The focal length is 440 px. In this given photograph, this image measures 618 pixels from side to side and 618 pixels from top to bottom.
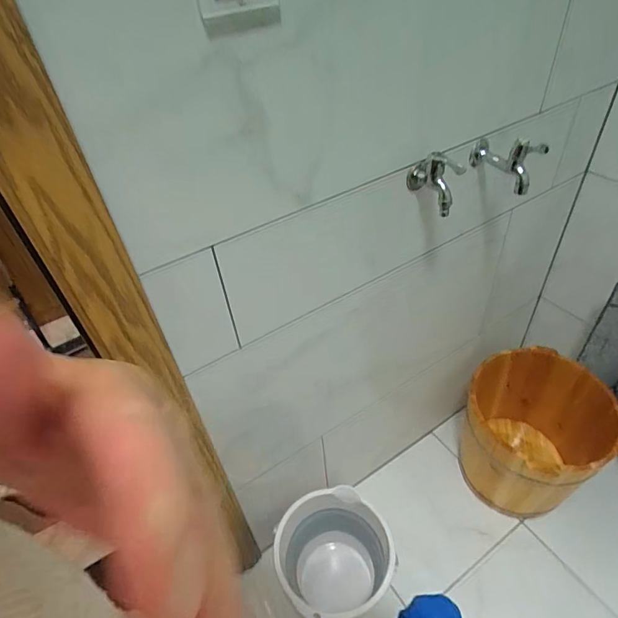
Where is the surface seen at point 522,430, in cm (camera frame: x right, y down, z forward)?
(69.3, 39.6, 141.6)

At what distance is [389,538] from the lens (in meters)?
0.99

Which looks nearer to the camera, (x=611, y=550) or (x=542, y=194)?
(x=542, y=194)

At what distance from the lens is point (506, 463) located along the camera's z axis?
108.5 cm

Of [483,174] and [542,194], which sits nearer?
[483,174]

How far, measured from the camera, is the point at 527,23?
673mm

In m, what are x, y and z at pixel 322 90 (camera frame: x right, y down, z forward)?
(0.015, -0.245, 0.490)

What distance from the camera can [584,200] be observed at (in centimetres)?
110.6

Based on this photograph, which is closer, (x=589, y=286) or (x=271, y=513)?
(x=271, y=513)

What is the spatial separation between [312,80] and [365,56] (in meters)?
0.07

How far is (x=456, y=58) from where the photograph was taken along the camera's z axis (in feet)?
2.03

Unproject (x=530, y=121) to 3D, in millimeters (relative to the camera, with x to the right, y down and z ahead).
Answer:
(429, -362, 842)

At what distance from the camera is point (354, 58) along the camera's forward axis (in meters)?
0.46

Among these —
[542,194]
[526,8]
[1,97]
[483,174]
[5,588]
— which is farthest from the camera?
[542,194]

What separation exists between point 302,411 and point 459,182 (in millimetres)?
540

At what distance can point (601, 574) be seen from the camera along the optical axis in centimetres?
125.3

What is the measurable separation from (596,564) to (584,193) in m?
1.05

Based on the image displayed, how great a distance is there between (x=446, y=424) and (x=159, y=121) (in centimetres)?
129.2

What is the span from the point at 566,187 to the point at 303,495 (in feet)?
3.24

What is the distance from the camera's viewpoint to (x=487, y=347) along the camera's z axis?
144.1cm

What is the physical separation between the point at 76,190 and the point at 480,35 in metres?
0.58

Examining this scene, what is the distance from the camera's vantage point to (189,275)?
1.965 feet

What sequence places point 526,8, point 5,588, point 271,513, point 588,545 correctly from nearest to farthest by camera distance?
1. point 5,588
2. point 526,8
3. point 271,513
4. point 588,545
